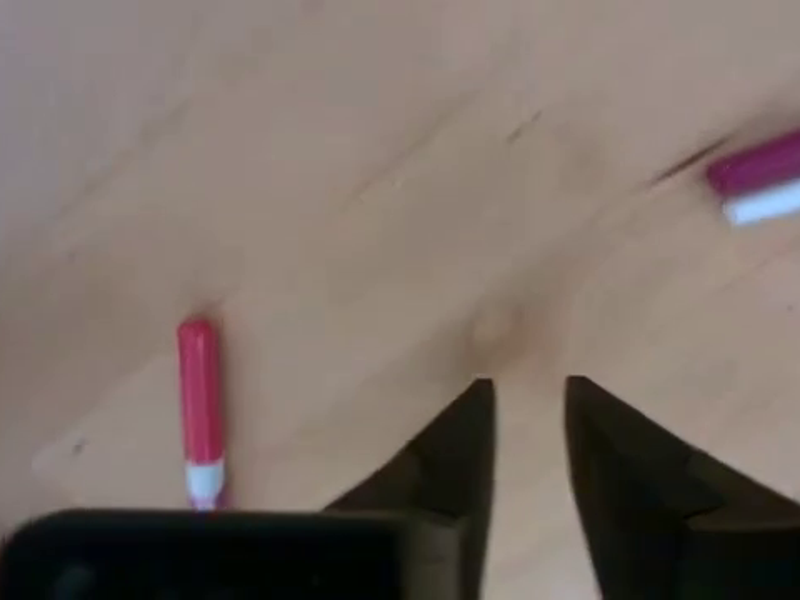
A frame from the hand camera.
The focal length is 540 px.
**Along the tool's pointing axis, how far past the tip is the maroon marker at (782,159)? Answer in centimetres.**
6.6

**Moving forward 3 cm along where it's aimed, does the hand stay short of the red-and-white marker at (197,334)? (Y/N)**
Y

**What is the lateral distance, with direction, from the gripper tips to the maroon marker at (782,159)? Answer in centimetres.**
right: 8.3

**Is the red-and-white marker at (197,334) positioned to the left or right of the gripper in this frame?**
left

